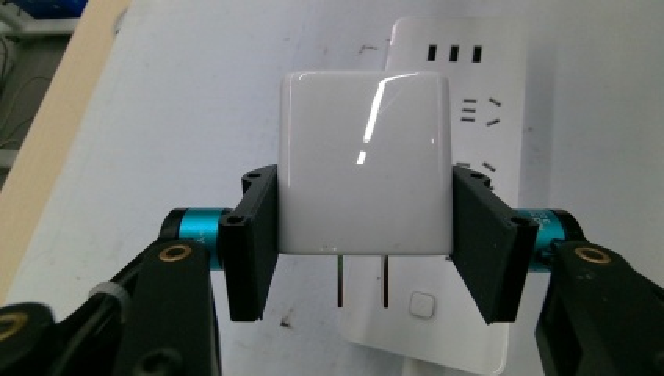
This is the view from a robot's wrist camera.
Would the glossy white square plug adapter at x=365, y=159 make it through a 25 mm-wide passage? Nope.
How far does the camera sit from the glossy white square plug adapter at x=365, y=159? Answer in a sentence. In camera coordinates, the glossy white square plug adapter at x=365, y=159 has a depth of 93 mm.
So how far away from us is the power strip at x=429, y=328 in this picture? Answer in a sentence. The z-distance from the camera to the power strip at x=429, y=328 is 177 mm.
